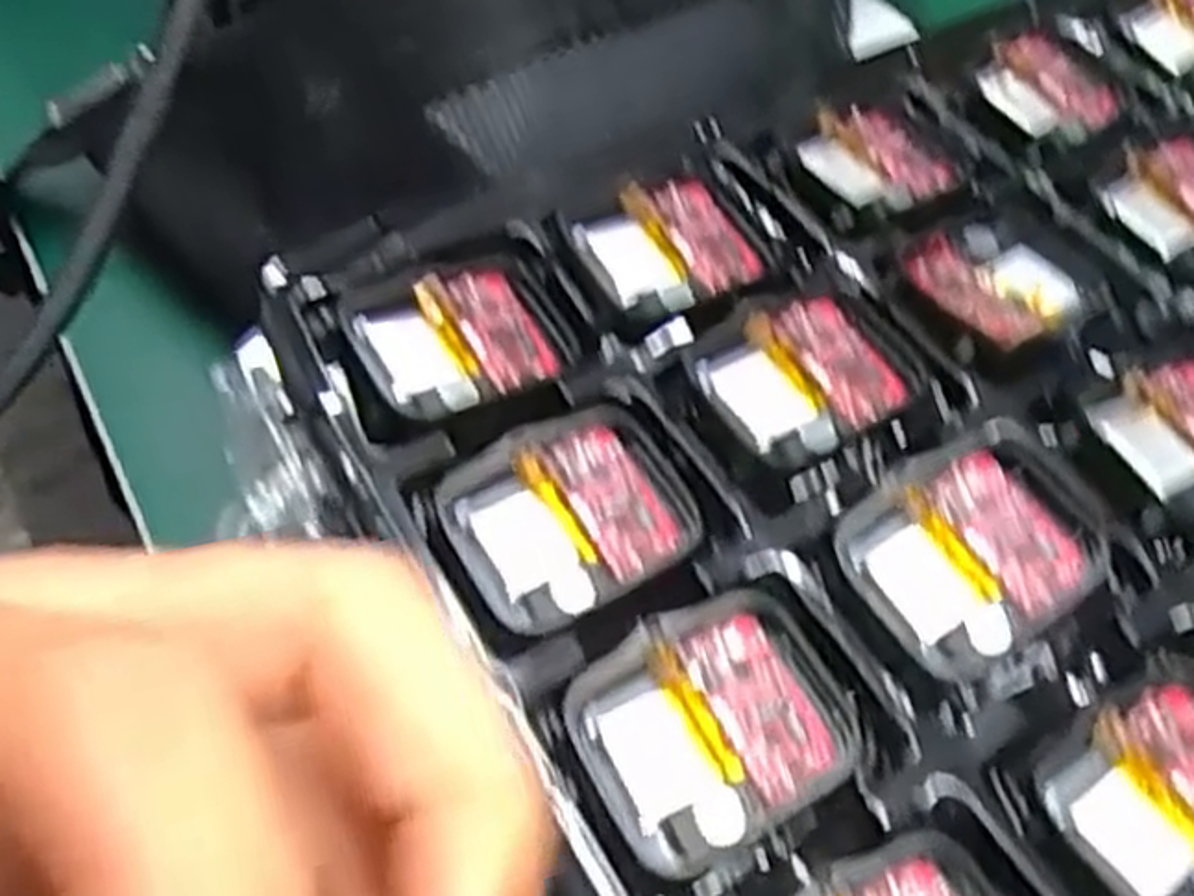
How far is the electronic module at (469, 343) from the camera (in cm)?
26.8
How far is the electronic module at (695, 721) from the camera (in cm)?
21.7
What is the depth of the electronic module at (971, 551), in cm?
23.9
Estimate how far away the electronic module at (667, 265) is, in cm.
28.7
